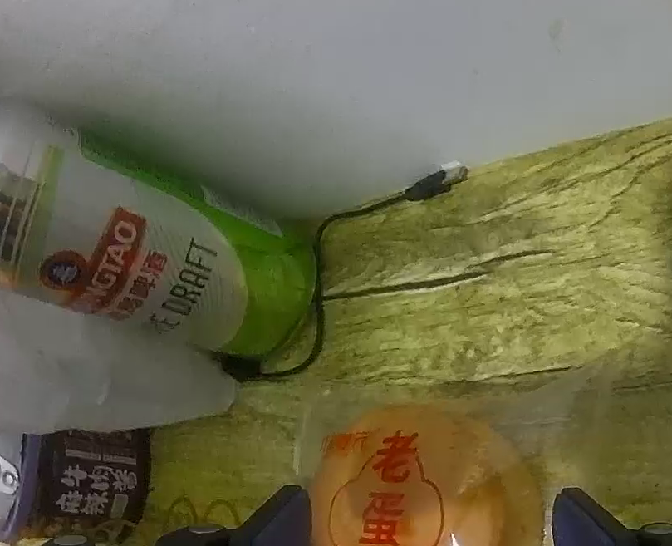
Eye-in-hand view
the camera and pixel (603, 137) less than 9 centimeters apart? (Y/N) Answer: N.
From the camera, how far is pixel (210, 208)? Reply in plain English. Answer: About 23.5 centimeters.
Say the depth of pixel (587, 357). Reply in plain English. Answer: About 18.1 centimeters from the camera.
How far does pixel (654, 384) lie from the point of view of this shot? Reply in plain English. Answer: Close to 16.3 centimeters.
Where along the depth axis is pixel (250, 152), counting from the camera? Reply in plain English. Answer: Its depth is about 23.7 centimeters.
Is pixel (663, 69) or is pixel (460, 386) the farther one from the camera? Reply in plain English. Answer: I think pixel (460, 386).
